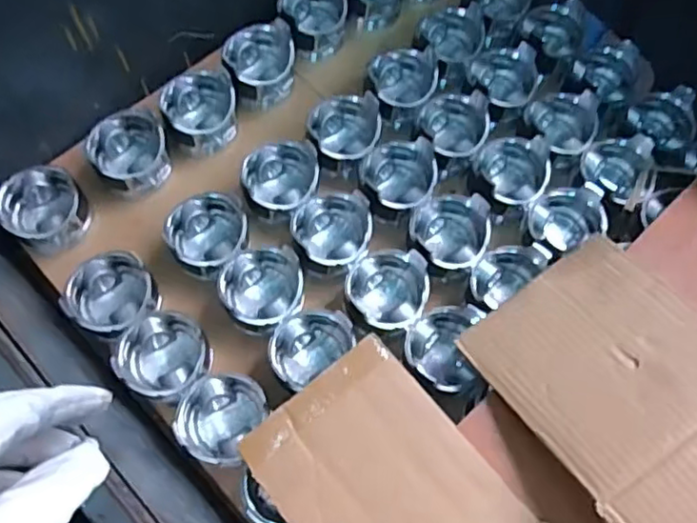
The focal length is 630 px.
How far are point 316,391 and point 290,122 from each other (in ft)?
1.313

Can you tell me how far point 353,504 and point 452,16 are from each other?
0.605m

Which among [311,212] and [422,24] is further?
[422,24]

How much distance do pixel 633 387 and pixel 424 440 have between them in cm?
18.7

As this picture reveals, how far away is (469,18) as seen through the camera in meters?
0.800

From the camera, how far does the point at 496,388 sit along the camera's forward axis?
0.580 meters

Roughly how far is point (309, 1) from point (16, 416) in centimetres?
70.0

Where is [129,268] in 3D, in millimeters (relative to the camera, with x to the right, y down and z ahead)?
(-242, 8, 693)

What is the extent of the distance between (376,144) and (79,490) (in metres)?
0.547

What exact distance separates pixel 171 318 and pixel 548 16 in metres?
0.613

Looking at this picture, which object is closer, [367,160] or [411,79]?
[367,160]

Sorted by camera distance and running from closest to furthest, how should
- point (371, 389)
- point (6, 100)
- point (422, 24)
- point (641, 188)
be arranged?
point (371, 389) → point (6, 100) → point (641, 188) → point (422, 24)

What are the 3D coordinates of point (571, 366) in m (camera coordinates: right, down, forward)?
(0.202, 0.095, 0.572)

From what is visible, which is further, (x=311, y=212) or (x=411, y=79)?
(x=411, y=79)

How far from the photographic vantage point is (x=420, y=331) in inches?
25.62

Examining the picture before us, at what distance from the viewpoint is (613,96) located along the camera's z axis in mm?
790

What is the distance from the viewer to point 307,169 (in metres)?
0.738

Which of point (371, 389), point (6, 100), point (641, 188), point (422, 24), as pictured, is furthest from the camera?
point (422, 24)

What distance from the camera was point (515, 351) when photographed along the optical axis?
0.592 m

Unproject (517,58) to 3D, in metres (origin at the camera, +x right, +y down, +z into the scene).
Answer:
(0.204, -0.244, 0.774)

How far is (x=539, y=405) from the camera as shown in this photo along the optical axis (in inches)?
22.05

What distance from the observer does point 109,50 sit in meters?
0.722

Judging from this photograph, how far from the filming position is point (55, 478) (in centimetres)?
24.6
